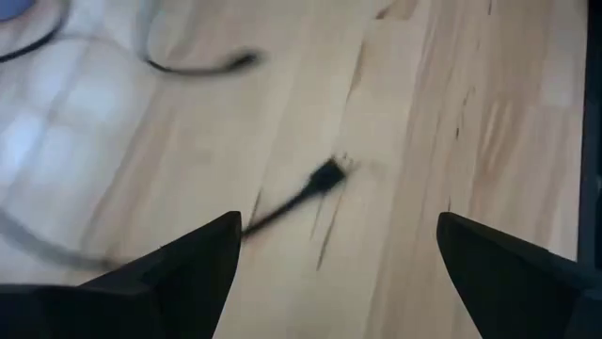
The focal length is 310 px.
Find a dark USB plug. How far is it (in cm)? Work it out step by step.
Position in the image: (327, 176)
Edge pixels: (262, 229), (340, 166)
Apparent span = sqrt((340 - 262)^2 + (229 - 166)^2) = 100 px
Actual span ≈ 7.0 cm
Distance = focal length * actual span / apparent span = 310 * 7.0 / 100 = 21.7 cm
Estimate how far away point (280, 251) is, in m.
0.205
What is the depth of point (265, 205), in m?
0.218
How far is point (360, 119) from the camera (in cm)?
22.9
